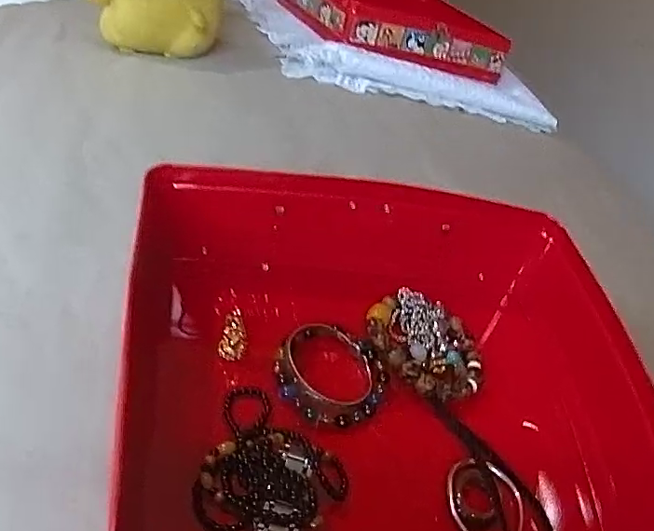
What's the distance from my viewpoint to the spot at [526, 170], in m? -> Estimated at 0.570 meters.
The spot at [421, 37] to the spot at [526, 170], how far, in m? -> Just about 0.209 meters.
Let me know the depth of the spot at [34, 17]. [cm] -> 66.9 centimeters or so.
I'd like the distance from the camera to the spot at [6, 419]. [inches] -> The spot at [6, 419] sits about 8.8 inches away.
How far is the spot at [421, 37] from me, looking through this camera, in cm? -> Looks like 65.4 centimeters.
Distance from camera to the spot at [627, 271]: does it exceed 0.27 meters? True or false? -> true
